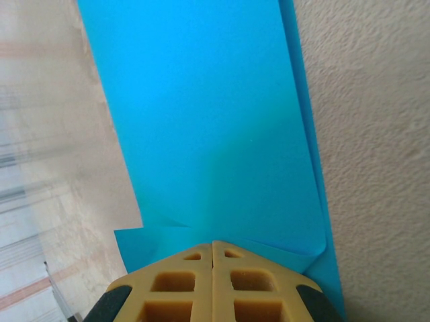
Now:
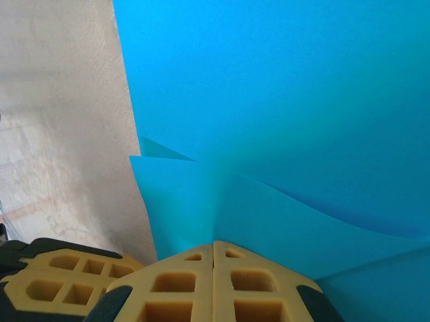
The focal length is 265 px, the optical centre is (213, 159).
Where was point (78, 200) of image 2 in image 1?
[102, 257]
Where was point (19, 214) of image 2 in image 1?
[62, 275]
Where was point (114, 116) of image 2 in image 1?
[117, 187]
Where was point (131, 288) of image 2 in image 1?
on the gripper
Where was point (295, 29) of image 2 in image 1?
[200, 129]
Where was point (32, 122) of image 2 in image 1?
[66, 193]
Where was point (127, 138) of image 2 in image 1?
[127, 203]
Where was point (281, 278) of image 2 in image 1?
on the gripper
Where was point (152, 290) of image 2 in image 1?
on the gripper
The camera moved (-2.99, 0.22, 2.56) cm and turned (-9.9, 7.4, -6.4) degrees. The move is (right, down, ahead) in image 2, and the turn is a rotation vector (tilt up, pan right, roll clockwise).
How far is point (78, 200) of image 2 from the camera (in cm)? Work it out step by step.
Same point in image 1: (102, 257)
Lens distortion: small
Corrected for the turn = (102, 257) rotated by (9.9, -7.4, 6.4) degrees = (57, 197)
Shift in x = 57 − 78 = -21 px
Pixels from centre = 57 − 213 = -156 px
Depth = (focal length × move right − pixels from centre × move ahead) ÷ shift = (265 × (-2.99) − (-156) × 2.56) ÷ (-21) = (-792.35 − (-399.36)) ÷ (-21) = -392.99 ÷ (-21) = 18.7 cm
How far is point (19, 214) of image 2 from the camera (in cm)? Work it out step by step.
Same point in image 1: (62, 275)
Lens distortion: small
Corrected for the turn = (62, 275) rotated by (9.9, -7.4, 6.4) degrees = (13, 212)
Shift in x = 13 − 19 = -6 px, too small to triangulate
Depth by eye ≈ 39.8 cm
